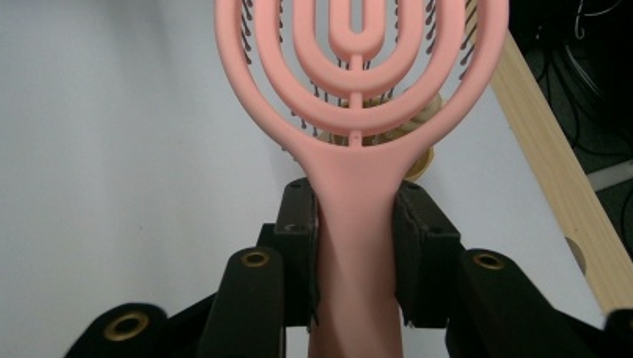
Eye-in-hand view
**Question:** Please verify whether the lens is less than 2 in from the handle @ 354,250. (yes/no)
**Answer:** no

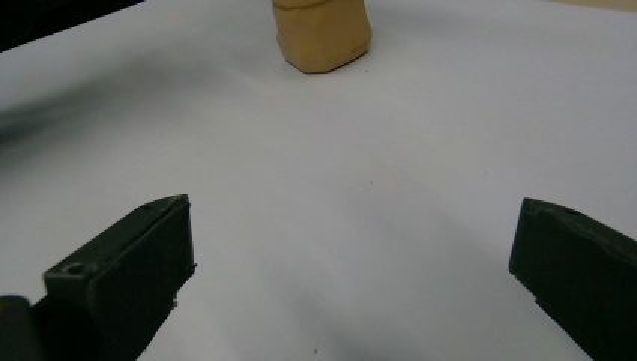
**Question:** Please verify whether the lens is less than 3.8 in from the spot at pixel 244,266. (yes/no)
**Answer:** no

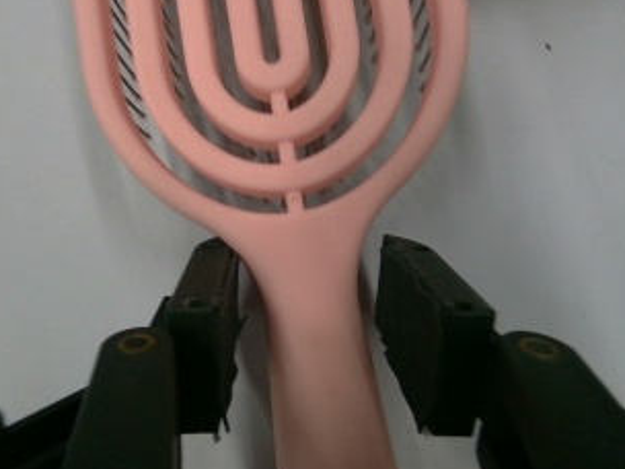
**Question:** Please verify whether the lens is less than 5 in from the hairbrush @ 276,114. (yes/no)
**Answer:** yes

